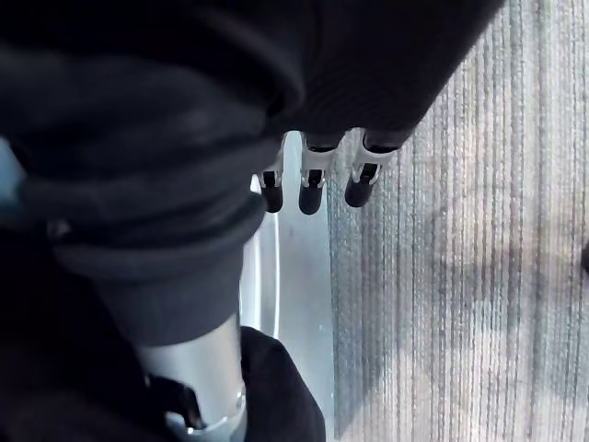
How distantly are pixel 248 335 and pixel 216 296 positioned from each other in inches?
2.04

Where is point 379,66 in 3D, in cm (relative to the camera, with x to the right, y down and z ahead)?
(2.0, -3.5, 6.0)

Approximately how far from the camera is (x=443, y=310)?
29.2cm

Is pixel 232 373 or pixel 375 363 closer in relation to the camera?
pixel 232 373

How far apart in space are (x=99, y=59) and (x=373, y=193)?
0.293m

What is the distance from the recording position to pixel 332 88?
6.5 cm

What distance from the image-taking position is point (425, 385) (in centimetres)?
30.1

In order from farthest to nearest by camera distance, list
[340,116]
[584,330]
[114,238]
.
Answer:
[584,330] → [340,116] → [114,238]

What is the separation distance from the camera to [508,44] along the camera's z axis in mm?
265

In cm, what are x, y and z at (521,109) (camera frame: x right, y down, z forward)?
(22.6, -11.7, 26.5)

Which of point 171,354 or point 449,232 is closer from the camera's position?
point 171,354

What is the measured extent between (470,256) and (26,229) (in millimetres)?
333

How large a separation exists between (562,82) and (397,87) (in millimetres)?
316

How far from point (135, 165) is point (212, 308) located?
35mm

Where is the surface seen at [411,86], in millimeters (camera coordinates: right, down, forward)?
(30, -35, 66)

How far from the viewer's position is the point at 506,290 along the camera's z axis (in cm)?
27.5

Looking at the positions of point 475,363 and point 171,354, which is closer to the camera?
point 171,354

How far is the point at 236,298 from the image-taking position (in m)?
0.072

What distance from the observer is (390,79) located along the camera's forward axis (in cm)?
6.4

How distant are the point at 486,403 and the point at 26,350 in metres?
0.376

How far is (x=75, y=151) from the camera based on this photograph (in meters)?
0.048

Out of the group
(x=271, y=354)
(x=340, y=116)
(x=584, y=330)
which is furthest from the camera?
(x=584, y=330)

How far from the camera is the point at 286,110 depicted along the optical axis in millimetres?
64
